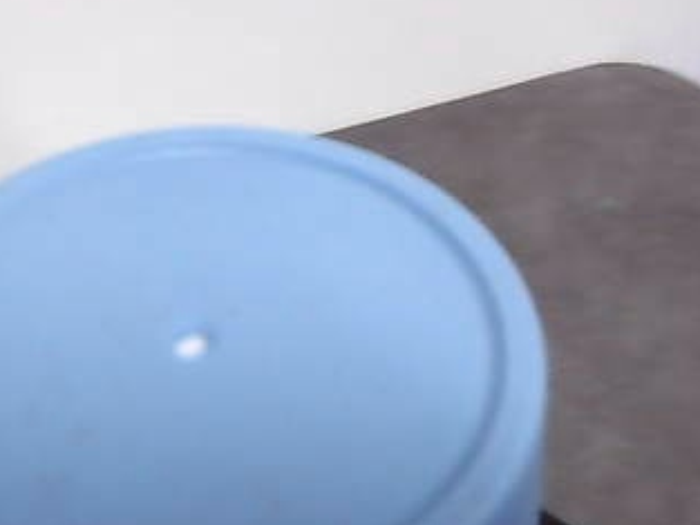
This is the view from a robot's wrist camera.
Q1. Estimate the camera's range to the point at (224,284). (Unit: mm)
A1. ~87 mm

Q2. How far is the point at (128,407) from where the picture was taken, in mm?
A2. ~77 mm

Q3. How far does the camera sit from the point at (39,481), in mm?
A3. ~72 mm

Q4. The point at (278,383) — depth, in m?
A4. ~0.080 m

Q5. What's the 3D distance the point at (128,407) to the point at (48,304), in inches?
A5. ~0.5 in

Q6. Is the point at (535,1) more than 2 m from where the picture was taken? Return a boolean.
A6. false

